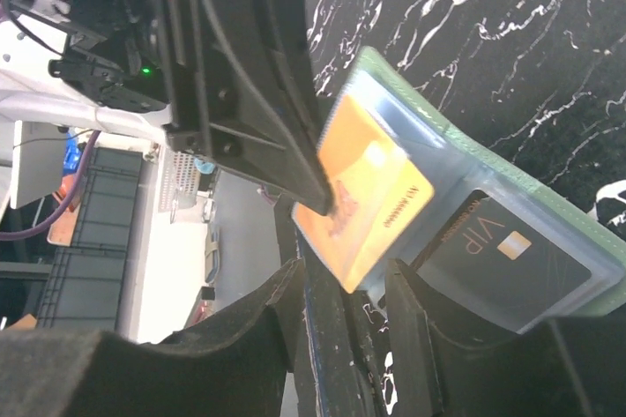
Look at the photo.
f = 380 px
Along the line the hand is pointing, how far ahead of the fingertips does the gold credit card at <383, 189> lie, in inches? Around 1 in
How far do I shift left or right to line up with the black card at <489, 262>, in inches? 2 in right
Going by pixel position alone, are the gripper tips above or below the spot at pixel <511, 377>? Above
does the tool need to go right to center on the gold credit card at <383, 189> Yes
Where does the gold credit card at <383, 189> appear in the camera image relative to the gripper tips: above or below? Above
